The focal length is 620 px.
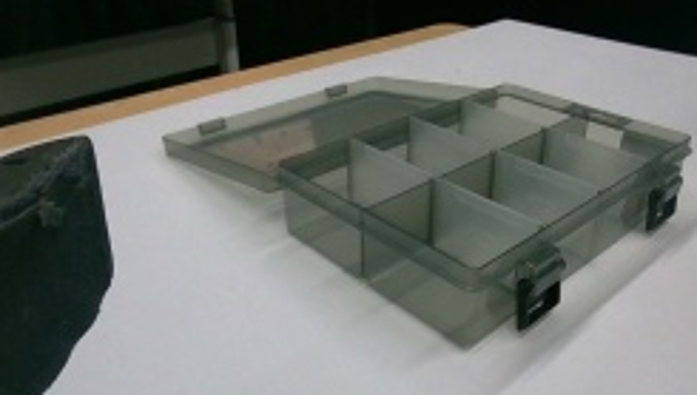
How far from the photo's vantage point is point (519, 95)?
16.57 inches

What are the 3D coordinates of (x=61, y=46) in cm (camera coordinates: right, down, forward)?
(-86.5, -45.6, 187.4)

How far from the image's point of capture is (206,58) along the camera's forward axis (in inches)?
81.88

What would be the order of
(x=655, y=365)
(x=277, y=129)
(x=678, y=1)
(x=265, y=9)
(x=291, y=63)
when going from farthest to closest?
(x=265, y=9)
(x=678, y=1)
(x=291, y=63)
(x=277, y=129)
(x=655, y=365)

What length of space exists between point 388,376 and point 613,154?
0.592 feet

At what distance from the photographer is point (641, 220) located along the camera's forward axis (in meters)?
0.334

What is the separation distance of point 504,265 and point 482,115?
6.61 inches

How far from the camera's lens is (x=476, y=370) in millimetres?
244

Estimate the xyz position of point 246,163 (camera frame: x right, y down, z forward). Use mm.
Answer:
(-66, -22, 402)

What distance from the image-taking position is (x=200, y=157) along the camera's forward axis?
0.401m

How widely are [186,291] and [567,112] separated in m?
0.260

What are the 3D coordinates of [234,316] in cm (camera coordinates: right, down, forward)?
(-5.0, 5.3, 27.6)

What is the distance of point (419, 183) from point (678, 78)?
39.3cm

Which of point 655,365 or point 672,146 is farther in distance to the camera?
point 672,146

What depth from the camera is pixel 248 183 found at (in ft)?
1.170

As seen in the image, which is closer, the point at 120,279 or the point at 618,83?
the point at 120,279

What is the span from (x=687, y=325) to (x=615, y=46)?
18.96 inches

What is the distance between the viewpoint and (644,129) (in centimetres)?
36.1

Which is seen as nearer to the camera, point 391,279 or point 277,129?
point 391,279

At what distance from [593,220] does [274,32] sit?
256.4cm

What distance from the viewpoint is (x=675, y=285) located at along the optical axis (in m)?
0.291

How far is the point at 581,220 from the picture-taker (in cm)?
27.7

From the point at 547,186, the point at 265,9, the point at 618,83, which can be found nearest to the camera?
the point at 547,186
